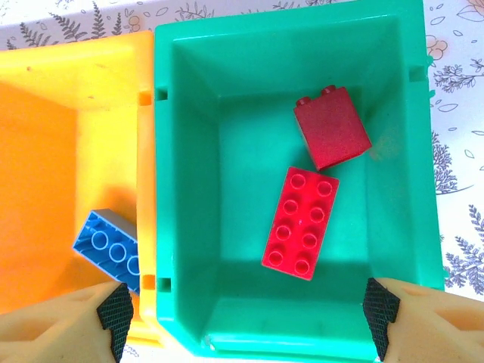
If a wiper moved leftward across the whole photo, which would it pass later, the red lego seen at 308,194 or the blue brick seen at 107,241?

the blue brick

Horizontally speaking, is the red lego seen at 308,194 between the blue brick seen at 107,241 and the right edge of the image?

yes

